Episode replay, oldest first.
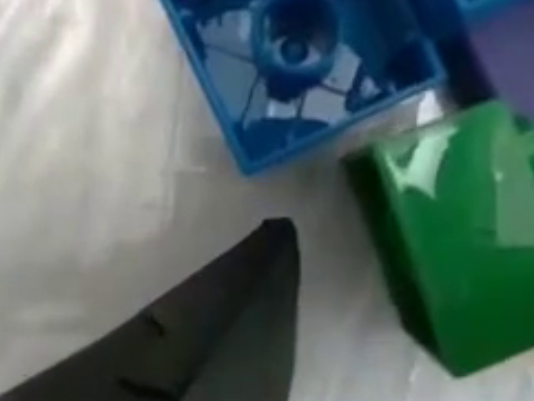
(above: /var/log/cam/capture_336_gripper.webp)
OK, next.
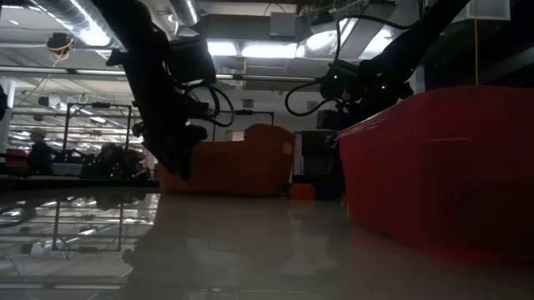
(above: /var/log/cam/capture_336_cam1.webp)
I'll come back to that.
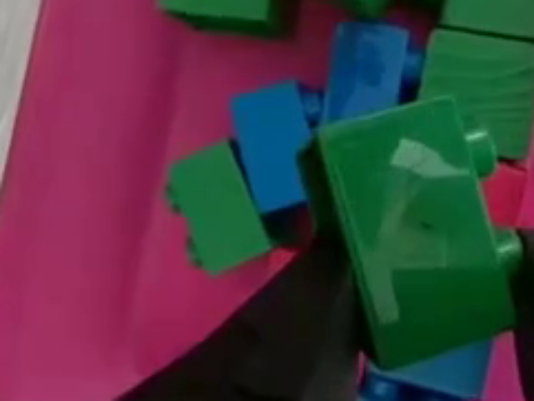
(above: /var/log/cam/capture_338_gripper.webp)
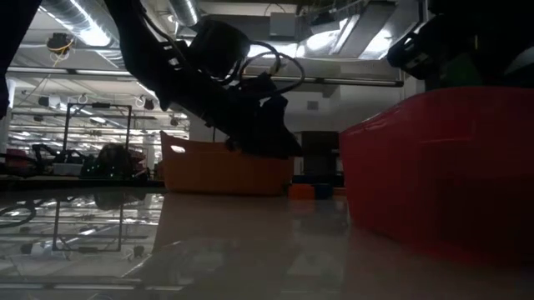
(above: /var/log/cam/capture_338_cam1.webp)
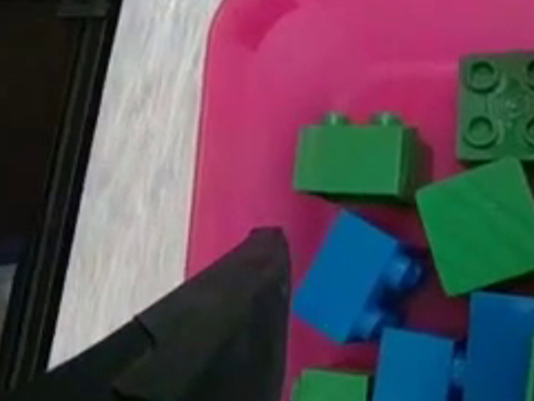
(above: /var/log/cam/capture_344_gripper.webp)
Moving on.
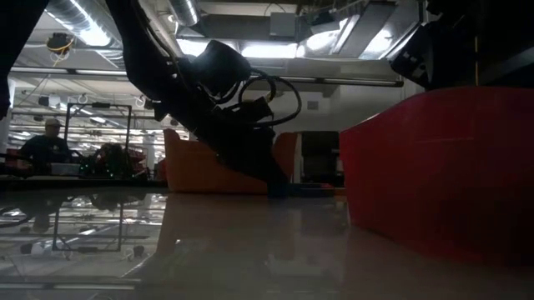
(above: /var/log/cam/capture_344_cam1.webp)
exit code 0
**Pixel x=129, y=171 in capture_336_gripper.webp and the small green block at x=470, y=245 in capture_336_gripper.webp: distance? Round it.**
6 cm

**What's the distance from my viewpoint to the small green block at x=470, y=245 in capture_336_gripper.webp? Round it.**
9 cm

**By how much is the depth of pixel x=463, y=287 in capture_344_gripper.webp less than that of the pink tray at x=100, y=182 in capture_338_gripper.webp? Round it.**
3 cm

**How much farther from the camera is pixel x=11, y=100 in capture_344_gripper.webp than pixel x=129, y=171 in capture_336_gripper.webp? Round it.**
48 cm

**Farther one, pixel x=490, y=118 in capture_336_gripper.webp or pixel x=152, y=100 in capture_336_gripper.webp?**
Pixel x=152, y=100 in capture_336_gripper.webp

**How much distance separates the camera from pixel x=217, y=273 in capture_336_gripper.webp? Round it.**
9 cm

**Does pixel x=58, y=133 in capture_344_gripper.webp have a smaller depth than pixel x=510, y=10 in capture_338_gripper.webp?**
No

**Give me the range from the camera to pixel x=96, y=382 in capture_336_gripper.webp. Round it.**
7 cm

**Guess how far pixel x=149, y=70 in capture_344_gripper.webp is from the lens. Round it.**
29 cm

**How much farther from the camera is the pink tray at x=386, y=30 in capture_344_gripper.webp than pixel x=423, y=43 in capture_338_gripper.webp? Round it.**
3 cm

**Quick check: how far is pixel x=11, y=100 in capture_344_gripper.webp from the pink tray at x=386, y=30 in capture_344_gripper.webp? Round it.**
45 cm

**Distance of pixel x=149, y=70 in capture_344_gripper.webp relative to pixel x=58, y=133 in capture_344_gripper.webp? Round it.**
5 cm

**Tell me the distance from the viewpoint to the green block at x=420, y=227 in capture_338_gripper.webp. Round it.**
9 cm

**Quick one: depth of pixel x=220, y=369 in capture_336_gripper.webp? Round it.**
7 cm

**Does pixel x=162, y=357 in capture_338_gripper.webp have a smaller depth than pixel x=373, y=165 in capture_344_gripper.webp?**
No

